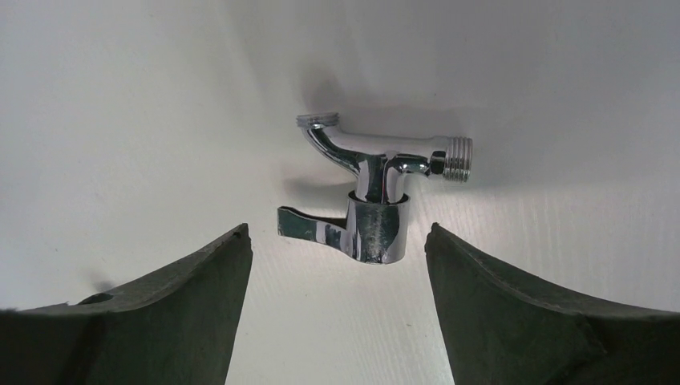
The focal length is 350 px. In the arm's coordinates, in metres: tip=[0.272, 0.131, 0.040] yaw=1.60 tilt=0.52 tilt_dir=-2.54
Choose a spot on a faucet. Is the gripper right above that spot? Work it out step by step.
Faucet: pixel (381, 158)
Going straight down, the gripper lands at: (342, 226)
Error right in the image ≈ 0.014 m
Error up in the image ≈ 0.031 m
Image right, in the arm's axes = (cos(yaw), sin(yaw)) = (cos(1.60), sin(1.60)) = (-0.029, 1.000)
Image up, in the arm's axes = (-sin(yaw), cos(yaw)) = (-1.000, -0.029)
Move = error right × image right + error up × image up = 0.014 × (-0.029, 1.000) + 0.031 × (-1.000, -0.029) = (-0.031, 0.013) m
Goal = tip + move = (0.272, 0.131) + (-0.031, 0.013) = (0.241, 0.144) m
Length of the move = √((-0.031)² + 0.013²) = 0.034 m
Lined up (within 0.02 m)? 0.034 ≥ 0.02, so no
